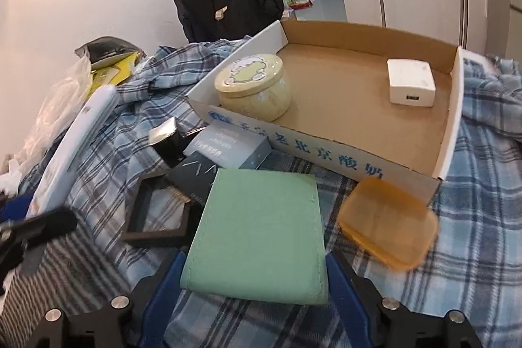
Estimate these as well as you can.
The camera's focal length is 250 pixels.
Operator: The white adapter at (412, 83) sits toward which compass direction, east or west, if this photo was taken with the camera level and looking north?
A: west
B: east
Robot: B
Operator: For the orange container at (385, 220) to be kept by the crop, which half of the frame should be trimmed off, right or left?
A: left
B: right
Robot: A
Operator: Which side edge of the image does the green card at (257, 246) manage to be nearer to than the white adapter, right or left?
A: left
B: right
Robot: A
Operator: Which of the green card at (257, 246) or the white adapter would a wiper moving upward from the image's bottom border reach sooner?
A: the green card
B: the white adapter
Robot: A
